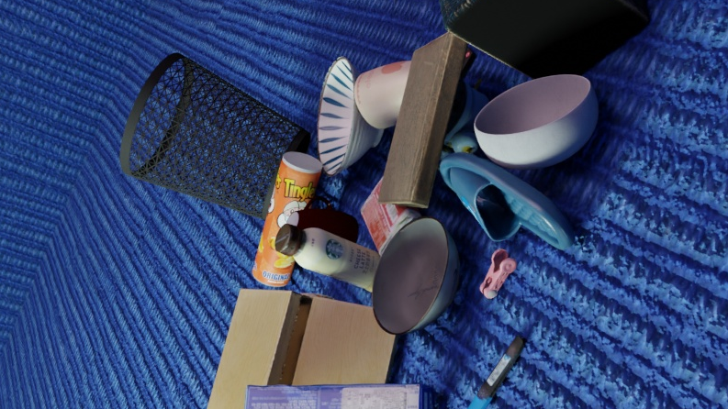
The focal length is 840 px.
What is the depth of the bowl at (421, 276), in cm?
103.9
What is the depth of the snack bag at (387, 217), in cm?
116.1
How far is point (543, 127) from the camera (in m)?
0.891
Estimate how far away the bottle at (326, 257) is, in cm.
112.4
